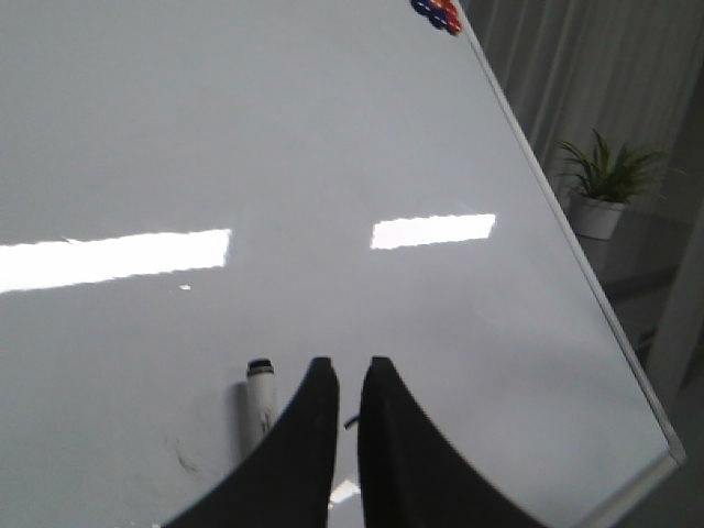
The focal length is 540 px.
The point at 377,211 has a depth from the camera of 444 millimetres.
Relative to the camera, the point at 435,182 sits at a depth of 513 millimetres.
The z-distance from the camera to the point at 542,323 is 534 millimetres.
